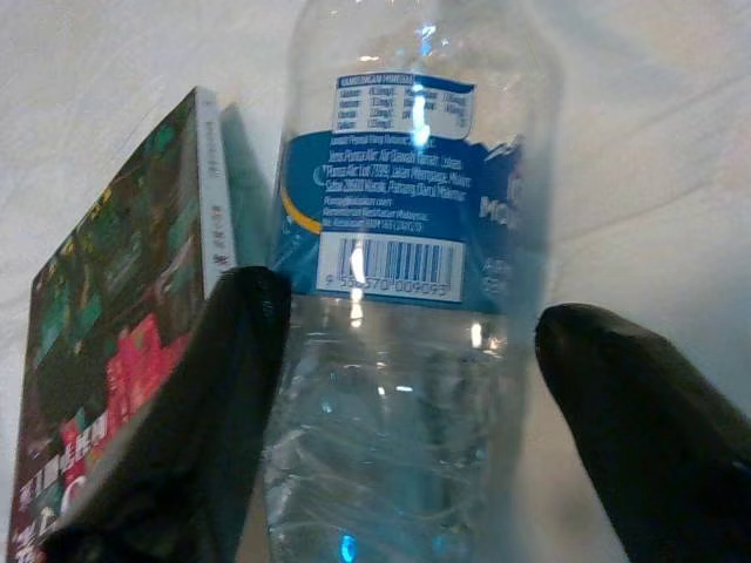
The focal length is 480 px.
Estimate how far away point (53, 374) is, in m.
0.193
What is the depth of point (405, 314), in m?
0.097
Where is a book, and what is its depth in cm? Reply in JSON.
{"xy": [123, 287], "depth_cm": 16.9}
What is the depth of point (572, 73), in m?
0.119
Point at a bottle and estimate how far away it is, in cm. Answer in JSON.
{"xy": [411, 104], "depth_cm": 9.9}
